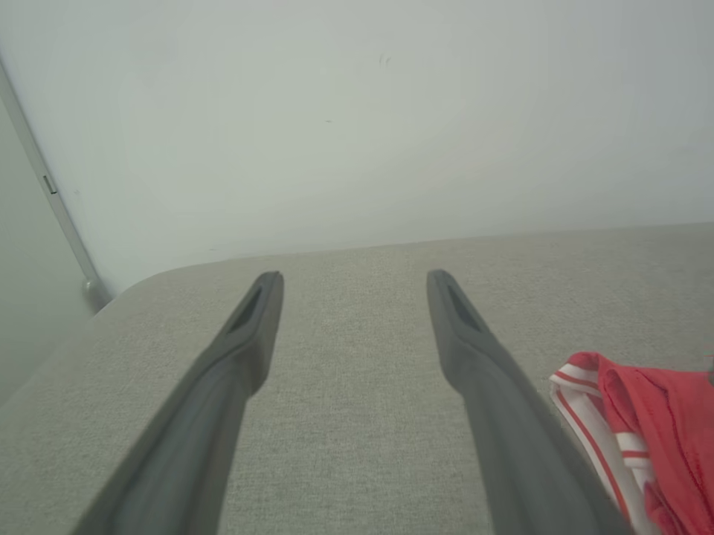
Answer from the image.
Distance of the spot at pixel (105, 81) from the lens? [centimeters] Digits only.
61.4
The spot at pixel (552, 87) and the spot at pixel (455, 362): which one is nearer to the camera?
spot at pixel (455, 362)
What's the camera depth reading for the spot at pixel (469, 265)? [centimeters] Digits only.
43.5
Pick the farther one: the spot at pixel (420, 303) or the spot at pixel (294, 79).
spot at pixel (294, 79)
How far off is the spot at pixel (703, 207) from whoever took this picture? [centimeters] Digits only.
67.1
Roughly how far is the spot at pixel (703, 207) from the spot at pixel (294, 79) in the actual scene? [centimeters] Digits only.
81.7
